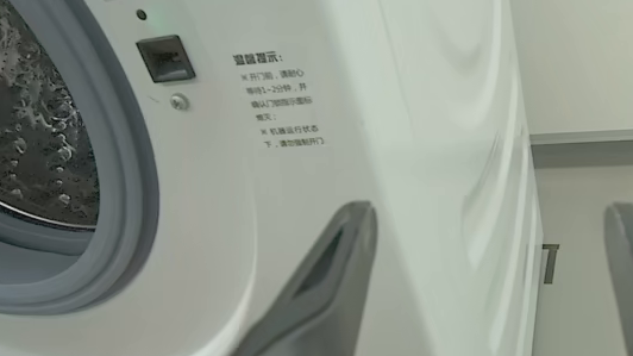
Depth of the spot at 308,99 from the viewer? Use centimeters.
26 cm.
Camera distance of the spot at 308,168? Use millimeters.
281 mm.
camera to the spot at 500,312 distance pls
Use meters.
0.48 m.
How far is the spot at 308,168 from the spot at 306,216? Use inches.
1 in.
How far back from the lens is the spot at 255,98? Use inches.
11 in.
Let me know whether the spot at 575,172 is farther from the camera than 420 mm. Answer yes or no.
Yes.
